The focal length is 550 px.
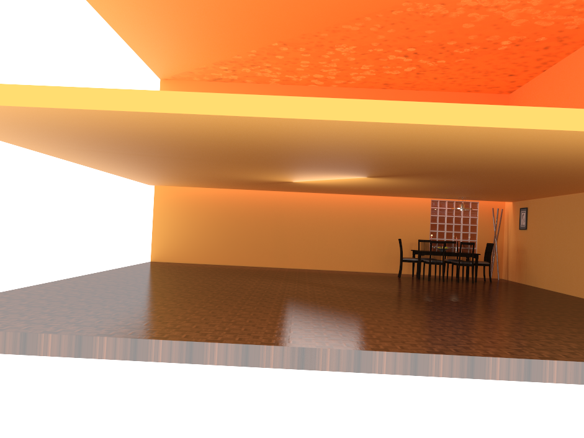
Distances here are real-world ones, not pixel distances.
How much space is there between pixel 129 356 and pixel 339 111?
2.43 meters

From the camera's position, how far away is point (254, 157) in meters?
6.53

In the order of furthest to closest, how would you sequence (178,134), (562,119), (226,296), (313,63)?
(313,63)
(226,296)
(178,134)
(562,119)

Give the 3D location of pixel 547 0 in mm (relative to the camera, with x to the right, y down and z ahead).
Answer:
(3510, -3003, 7551)

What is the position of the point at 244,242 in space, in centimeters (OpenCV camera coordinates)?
(-109, 54, 1255)

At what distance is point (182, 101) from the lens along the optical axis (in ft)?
13.7

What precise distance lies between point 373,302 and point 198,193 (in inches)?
261

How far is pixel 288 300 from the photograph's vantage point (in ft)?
22.3

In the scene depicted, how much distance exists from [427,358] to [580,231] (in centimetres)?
624

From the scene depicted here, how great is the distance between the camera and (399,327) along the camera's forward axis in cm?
522

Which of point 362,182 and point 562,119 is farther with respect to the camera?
point 362,182

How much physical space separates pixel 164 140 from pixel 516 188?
5.89 m

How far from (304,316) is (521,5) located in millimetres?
5494

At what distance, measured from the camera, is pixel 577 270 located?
908cm

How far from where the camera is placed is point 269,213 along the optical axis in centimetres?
1255

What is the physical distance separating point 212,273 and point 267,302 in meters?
3.88

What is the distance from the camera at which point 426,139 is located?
4800 mm

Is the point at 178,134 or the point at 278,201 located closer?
the point at 178,134

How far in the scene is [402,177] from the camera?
26.4 ft

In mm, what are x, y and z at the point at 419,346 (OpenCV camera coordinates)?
(1012, 1009, 4358)

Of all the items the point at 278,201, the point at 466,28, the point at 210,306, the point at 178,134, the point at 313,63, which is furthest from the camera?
the point at 278,201

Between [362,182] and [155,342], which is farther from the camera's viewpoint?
[362,182]

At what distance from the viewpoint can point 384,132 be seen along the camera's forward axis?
455 cm
